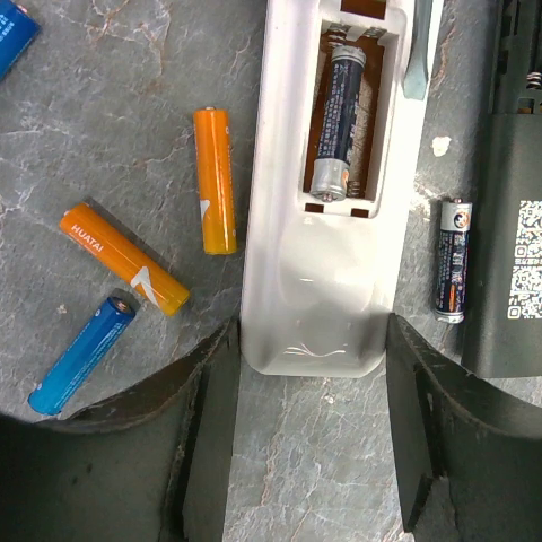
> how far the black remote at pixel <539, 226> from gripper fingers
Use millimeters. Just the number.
82
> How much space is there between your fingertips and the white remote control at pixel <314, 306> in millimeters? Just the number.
13
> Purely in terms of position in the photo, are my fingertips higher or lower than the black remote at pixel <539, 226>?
lower
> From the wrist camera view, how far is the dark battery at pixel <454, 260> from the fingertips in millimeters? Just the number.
53
